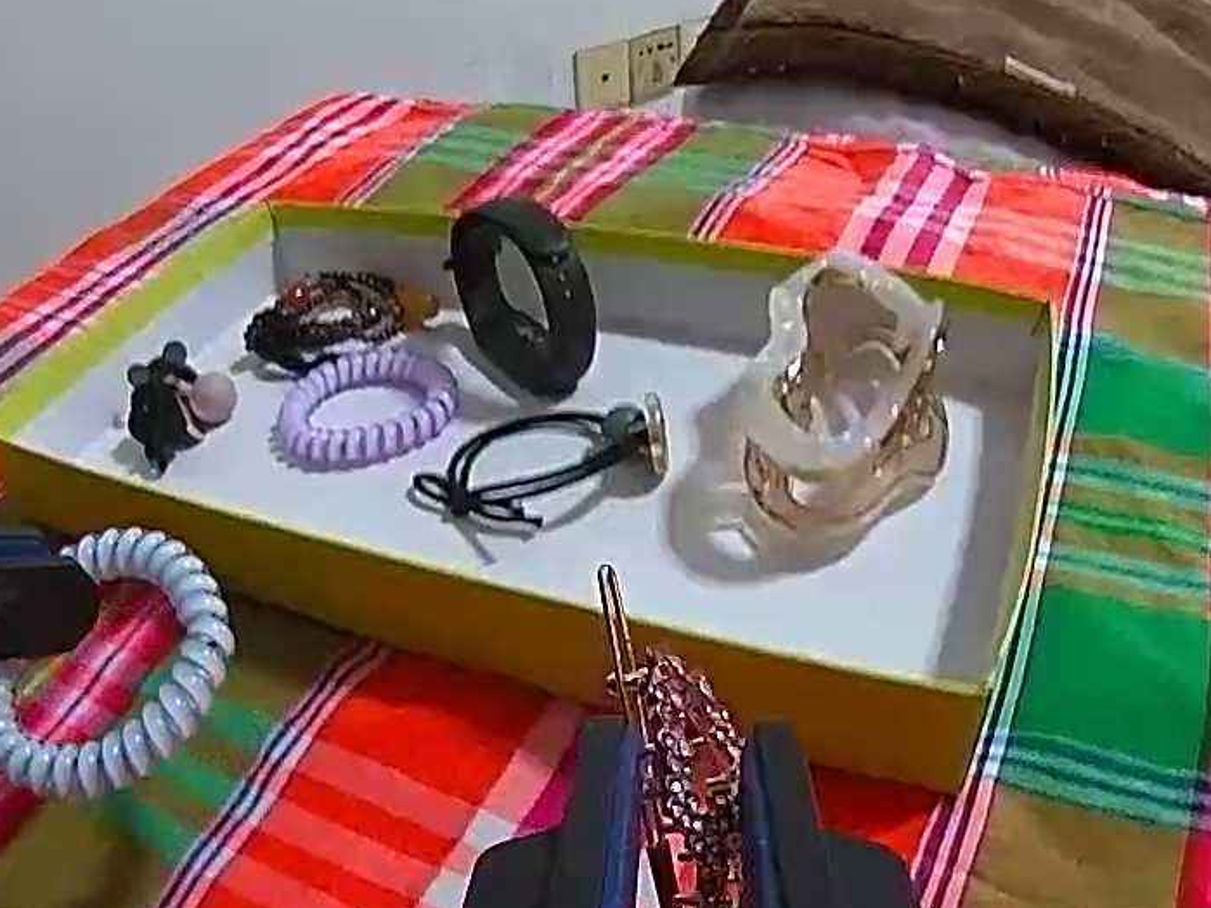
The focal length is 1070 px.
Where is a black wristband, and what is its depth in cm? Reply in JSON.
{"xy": [546, 352], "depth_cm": 31.2}
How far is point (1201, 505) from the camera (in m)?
0.27
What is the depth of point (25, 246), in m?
0.86
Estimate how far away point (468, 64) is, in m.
1.14
